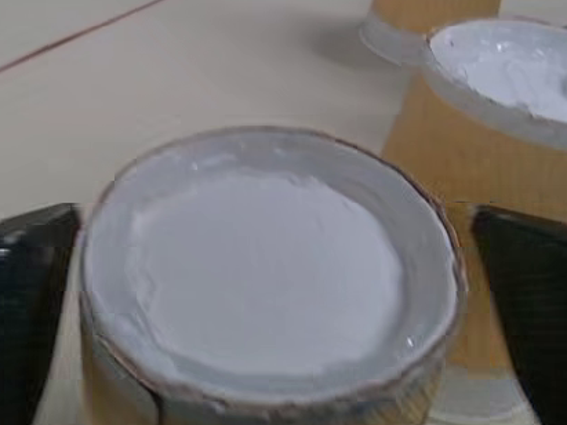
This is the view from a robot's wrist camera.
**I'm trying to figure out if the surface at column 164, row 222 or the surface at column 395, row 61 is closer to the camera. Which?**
The surface at column 164, row 222.

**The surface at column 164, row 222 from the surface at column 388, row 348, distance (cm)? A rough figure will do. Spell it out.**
Four centimetres.

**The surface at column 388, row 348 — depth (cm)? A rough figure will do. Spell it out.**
Seven centimetres.

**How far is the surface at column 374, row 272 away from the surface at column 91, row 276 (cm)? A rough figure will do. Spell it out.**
Four centimetres.

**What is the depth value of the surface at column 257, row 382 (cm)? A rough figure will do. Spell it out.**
Six centimetres.

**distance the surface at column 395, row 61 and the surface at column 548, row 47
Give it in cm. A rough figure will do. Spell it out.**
Seventeen centimetres.

